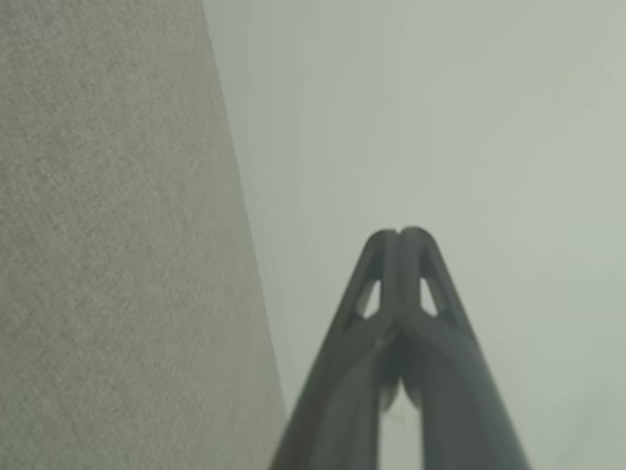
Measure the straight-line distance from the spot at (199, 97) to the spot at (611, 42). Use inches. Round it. 17 inches.
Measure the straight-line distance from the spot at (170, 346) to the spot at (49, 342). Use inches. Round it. 4 inches.
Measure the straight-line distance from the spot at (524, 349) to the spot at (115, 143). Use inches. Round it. 28 inches.
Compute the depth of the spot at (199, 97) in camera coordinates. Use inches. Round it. 14 inches.
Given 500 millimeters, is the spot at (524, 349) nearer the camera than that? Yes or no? No.
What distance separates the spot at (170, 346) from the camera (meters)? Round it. 0.32 meters.
